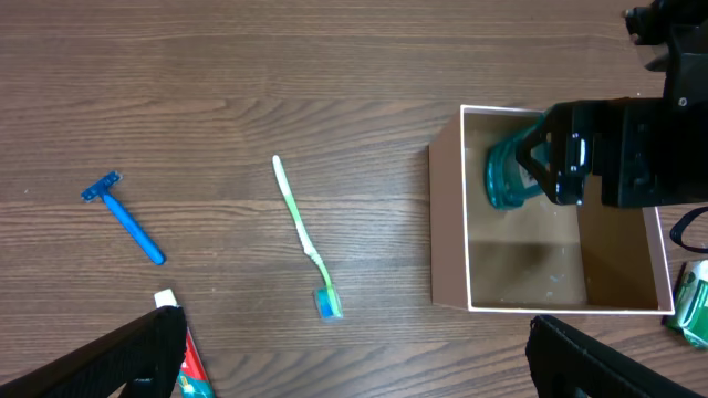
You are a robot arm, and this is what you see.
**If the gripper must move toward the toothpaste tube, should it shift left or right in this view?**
left

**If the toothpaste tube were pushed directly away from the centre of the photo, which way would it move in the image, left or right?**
left

